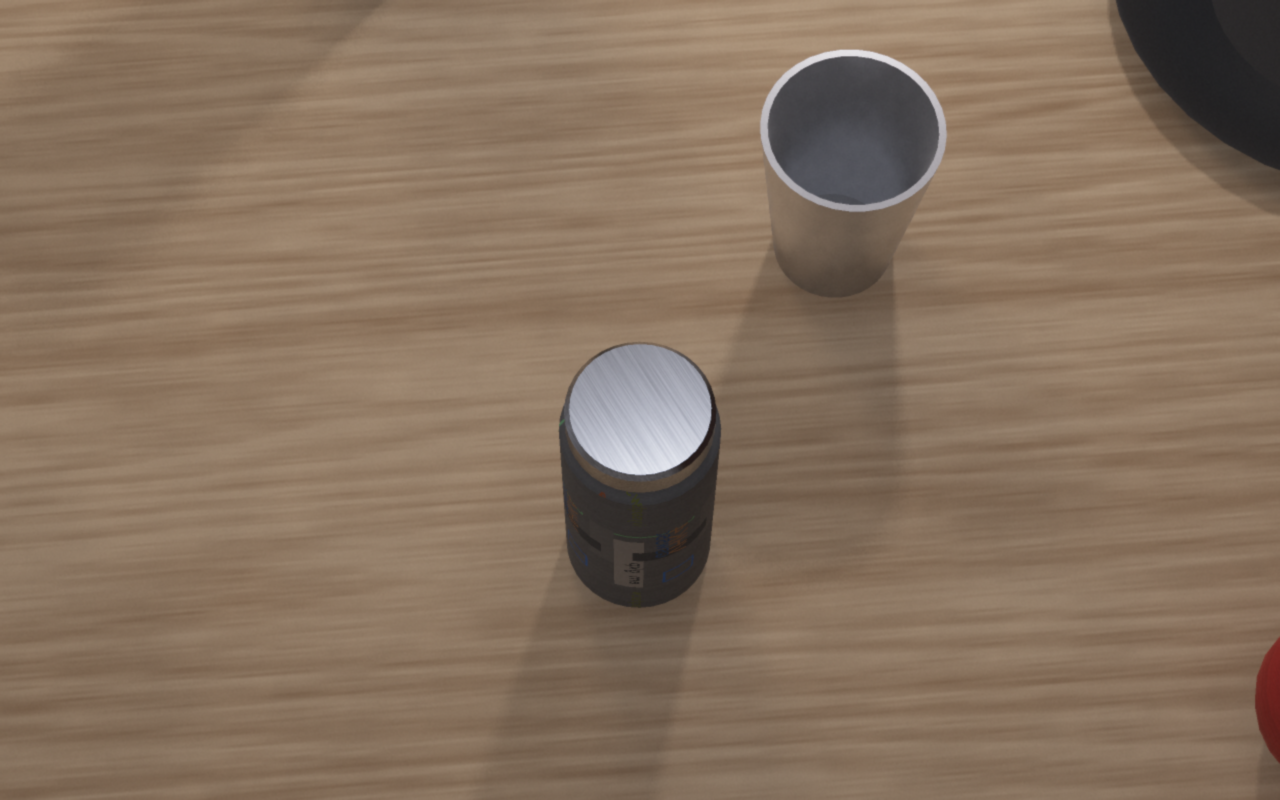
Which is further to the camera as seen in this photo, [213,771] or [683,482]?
[213,771]

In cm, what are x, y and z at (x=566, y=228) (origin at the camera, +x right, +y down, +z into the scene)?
(-3.4, -7.9, 104.2)

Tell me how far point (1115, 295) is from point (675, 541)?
10.29 inches

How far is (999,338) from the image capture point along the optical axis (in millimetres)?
1021

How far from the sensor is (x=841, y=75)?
0.970 m

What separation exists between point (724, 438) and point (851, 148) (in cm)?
14.2

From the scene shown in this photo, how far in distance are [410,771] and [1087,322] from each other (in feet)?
1.184

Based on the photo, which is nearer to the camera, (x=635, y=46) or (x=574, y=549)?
(x=574, y=549)

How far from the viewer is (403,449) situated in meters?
0.998

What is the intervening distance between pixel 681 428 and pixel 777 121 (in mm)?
184

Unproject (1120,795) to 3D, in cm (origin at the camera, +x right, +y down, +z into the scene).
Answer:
(19.8, 16.3, 93.8)

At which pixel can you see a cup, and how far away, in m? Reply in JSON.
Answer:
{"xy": [848, 157], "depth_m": 1.020}

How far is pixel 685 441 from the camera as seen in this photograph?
0.841m

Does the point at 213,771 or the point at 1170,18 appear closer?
the point at 213,771

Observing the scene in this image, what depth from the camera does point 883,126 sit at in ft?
3.255

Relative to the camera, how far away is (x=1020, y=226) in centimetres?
104.4

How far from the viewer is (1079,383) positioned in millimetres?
1012

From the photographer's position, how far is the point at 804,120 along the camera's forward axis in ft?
3.246
